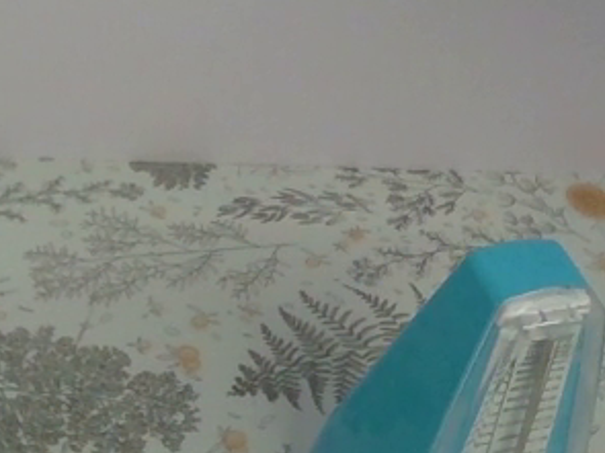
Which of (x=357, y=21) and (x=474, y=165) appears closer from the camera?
(x=357, y=21)

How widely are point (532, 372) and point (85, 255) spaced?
32.4cm

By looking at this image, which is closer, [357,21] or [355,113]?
[357,21]

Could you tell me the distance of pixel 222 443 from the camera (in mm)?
469

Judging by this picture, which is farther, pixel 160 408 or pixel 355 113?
pixel 355 113

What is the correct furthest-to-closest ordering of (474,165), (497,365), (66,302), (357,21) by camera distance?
(474,165) > (357,21) > (66,302) > (497,365)

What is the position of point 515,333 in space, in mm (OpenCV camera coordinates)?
(70, 34, 296)

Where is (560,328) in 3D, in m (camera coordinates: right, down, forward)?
(0.086, 0.034, 0.300)

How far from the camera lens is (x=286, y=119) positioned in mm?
613

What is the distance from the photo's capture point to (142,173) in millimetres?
613

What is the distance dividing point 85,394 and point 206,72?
0.724ft

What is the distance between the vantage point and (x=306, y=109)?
61.0 cm

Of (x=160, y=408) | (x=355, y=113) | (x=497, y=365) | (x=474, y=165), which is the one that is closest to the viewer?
(x=497, y=365)

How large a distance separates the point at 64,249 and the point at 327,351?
0.172m

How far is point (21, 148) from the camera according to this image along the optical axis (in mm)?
602

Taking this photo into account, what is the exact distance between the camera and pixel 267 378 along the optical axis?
50.3 centimetres

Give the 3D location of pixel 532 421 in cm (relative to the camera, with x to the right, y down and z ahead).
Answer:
(8.1, 6.8, 32.1)

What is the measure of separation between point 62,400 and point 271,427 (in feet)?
0.361

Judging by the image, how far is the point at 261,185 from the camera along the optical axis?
24.47 inches

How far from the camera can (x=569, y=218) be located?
64.3 centimetres

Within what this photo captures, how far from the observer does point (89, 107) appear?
0.586m

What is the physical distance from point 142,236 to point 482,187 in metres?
0.253
